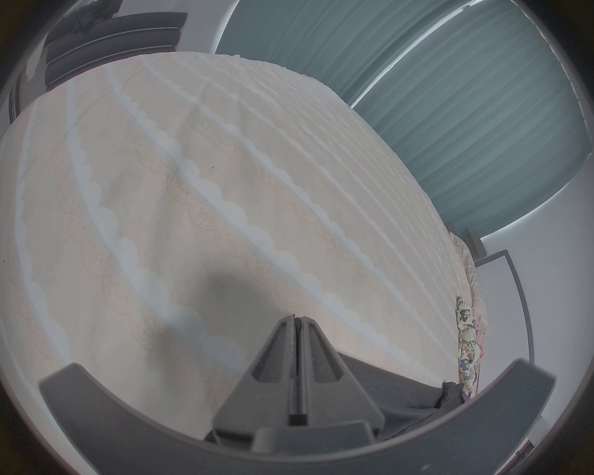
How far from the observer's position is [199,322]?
0.081 meters

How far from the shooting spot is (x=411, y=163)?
1089mm

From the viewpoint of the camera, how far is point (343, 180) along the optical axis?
0.248 meters

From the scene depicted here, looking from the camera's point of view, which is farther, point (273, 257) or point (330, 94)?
point (330, 94)

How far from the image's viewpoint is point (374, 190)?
0.308m

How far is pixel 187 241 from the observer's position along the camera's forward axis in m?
0.096

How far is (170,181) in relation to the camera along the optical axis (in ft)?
0.337

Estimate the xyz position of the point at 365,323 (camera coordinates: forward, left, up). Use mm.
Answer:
(151, -74, -92)

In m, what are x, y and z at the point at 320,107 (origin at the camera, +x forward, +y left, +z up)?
(0.408, -0.075, 0.399)

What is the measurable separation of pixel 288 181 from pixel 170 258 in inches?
5.41

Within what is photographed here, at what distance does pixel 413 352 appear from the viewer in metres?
0.177

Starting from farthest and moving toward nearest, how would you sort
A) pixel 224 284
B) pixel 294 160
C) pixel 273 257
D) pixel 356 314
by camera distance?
pixel 294 160
pixel 356 314
pixel 273 257
pixel 224 284

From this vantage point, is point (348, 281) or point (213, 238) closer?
point (213, 238)

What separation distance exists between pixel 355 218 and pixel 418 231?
0.312 metres

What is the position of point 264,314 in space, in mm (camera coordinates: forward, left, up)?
(105, 22, -54)

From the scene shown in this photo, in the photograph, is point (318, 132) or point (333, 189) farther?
point (318, 132)

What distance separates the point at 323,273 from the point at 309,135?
0.800ft

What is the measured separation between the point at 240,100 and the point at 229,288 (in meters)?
0.280

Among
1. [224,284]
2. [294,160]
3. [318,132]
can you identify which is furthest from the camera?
[318,132]

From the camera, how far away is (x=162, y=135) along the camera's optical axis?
0.111 metres

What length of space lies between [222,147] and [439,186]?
1663 mm

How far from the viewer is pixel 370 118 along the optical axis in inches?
40.07
